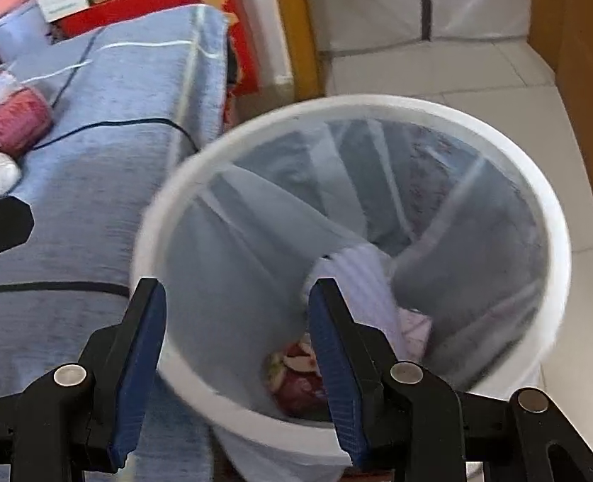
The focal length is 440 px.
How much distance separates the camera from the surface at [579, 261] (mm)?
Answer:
753 mm
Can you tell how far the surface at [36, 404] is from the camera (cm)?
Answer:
6.4 cm
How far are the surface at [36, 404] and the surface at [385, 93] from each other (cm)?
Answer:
125.9 cm
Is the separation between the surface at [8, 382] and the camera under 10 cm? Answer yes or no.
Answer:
no
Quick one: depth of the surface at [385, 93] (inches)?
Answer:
47.2 in
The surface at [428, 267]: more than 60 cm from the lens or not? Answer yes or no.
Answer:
no
